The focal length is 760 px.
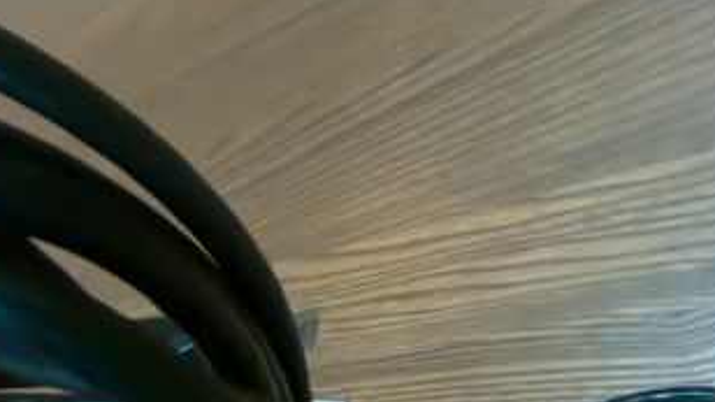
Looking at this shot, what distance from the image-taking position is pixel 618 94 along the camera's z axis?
389mm

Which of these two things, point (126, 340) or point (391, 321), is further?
point (391, 321)

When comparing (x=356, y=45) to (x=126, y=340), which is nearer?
(x=126, y=340)

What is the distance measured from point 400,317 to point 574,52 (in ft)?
0.569

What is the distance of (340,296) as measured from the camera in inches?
17.63

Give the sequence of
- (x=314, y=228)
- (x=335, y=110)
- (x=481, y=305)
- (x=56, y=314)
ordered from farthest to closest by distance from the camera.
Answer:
1. (x=335, y=110)
2. (x=314, y=228)
3. (x=481, y=305)
4. (x=56, y=314)

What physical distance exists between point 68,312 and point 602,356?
1.014ft

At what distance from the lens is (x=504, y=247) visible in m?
0.394

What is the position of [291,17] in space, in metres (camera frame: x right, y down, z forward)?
(-0.052, -0.144, 0.593)

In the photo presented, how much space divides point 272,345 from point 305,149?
1.419 feet

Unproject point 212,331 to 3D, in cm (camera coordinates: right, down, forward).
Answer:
(-1.6, 1.4, 8.3)

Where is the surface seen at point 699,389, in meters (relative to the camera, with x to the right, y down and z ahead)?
(0.139, 0.076, 0.308)

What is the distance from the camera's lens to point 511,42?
446mm

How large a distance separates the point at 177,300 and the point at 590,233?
0.317 metres

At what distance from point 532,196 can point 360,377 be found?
0.135 m

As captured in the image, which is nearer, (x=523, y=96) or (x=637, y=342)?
(x=637, y=342)

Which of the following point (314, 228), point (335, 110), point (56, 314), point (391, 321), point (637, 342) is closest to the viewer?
point (56, 314)

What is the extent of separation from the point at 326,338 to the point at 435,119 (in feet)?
0.478

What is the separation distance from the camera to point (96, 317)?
71 mm

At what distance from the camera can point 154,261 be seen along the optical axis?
0.077 m

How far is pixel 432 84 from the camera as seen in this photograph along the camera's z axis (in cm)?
47.0

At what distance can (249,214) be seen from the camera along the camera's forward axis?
527 mm

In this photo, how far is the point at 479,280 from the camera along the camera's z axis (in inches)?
15.53
